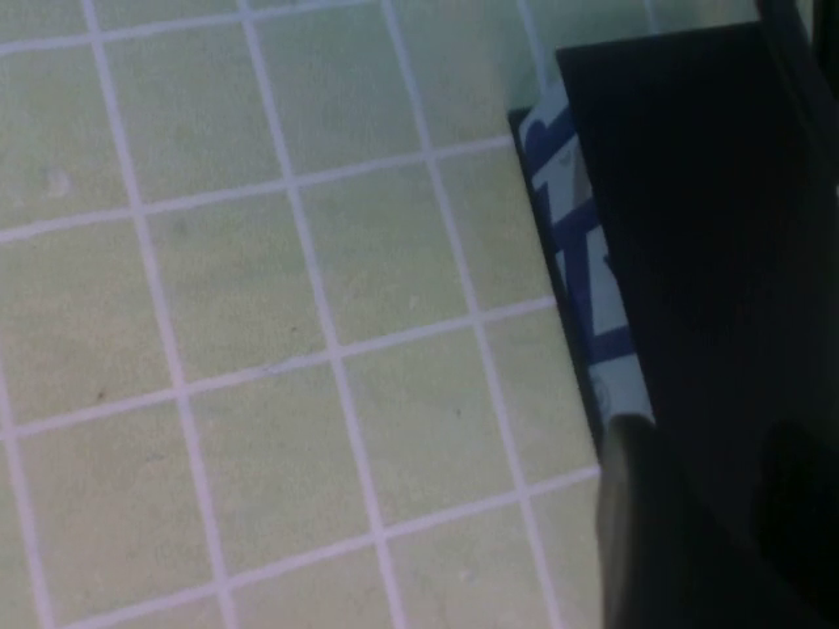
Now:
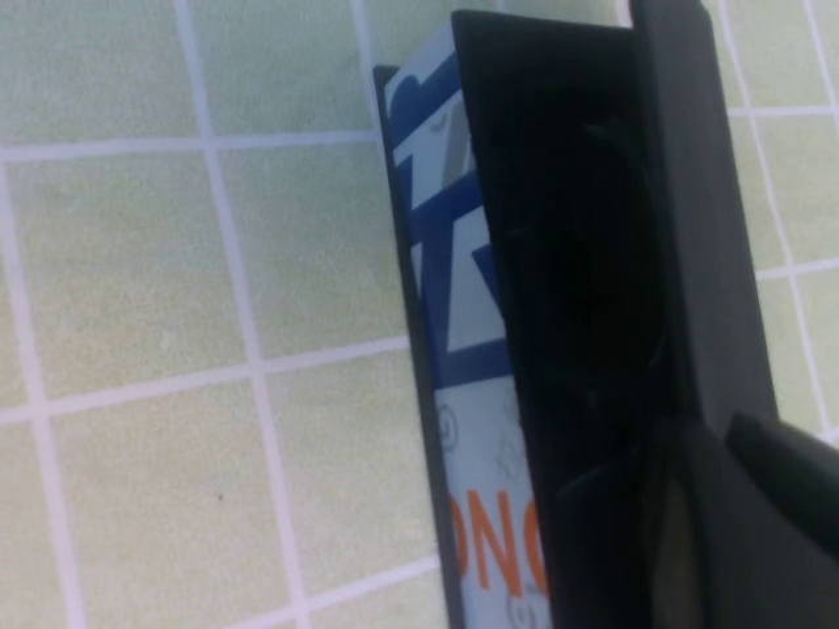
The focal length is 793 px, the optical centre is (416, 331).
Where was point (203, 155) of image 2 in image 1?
[425, 164]
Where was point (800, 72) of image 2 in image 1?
out of view
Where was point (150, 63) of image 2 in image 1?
[383, 102]
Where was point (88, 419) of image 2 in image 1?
[366, 360]
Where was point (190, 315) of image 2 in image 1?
[426, 282]
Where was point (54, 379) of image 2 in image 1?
[342, 333]
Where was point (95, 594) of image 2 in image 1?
[382, 478]
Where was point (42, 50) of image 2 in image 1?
[311, 103]
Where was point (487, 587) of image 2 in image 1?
hidden
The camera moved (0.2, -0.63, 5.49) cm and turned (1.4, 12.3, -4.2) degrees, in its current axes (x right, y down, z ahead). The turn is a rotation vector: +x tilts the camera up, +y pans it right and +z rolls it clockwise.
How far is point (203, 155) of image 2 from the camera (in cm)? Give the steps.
In image 1: (425, 164)
Lens distortion: small
Corrected for the turn = (425, 164) rotated by (-1.4, -12.3, 4.2) degrees = (265, 176)
Parallax in x = 265 - 203 = 62 px
Pixels from centre = 265 - 416 = -151 px
Depth = (focal length × move right - pixels from centre × move ahead) / parallax = (793 × 0.2 - (-151) × 5.49) / 62 = (158.6 - (-828.99)) / 62 = 987.59 / 62 = 15.9 cm
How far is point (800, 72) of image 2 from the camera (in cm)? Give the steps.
In image 1: out of view, so can't triangulate
Depth by eye ≈ 26.4 cm
